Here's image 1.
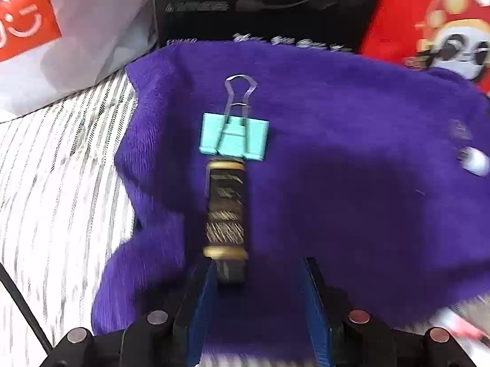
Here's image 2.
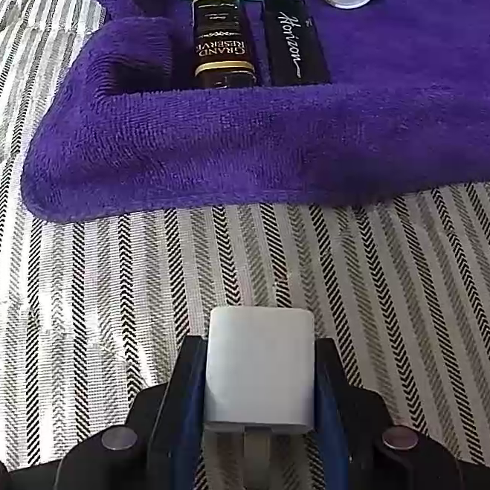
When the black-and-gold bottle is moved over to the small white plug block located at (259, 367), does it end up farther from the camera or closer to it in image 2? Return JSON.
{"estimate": "closer"}

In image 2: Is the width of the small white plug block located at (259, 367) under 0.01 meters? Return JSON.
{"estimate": false}

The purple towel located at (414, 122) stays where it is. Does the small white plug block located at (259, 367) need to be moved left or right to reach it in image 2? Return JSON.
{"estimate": "right"}

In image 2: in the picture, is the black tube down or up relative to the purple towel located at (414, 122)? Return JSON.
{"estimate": "up"}

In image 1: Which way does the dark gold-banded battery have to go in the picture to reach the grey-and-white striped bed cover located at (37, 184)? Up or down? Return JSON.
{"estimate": "up"}

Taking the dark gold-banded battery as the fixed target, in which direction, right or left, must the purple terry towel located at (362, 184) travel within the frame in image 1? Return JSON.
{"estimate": "left"}

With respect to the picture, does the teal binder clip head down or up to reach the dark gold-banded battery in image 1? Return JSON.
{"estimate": "down"}

